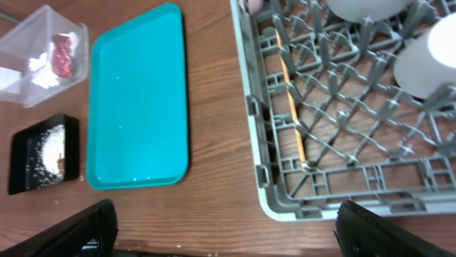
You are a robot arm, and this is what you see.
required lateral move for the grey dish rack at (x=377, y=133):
Right.
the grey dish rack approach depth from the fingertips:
22.2 cm.
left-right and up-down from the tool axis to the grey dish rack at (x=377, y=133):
21.3 cm to the right / 7.0 cm down.
